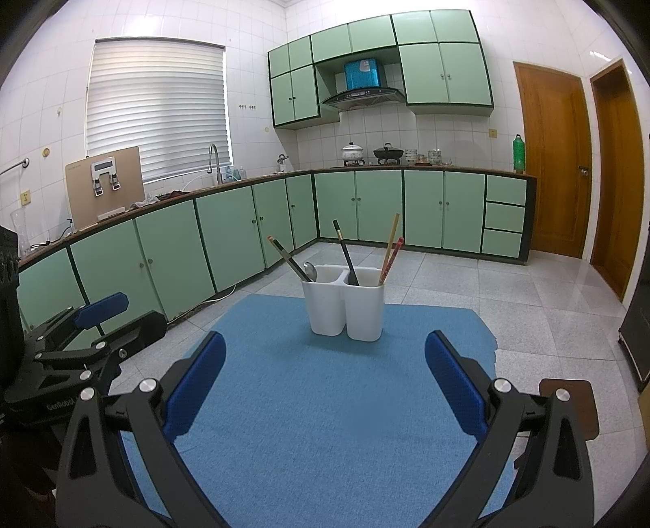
Prompt: is the spot at (x=285, y=465) nearer to camera compared to the spot at (x=271, y=400)
Write 1 for yes and 0 for no.
Response: 1

Prompt: is the spot at (x=385, y=397) nearer to camera compared to the spot at (x=224, y=206)
Write 1 for yes and 0 for no.
Response: 1

Prompt: is the spot at (x=269, y=78) nearer to camera compared to the spot at (x=391, y=405)
Write 1 for yes and 0 for no.
Response: 0

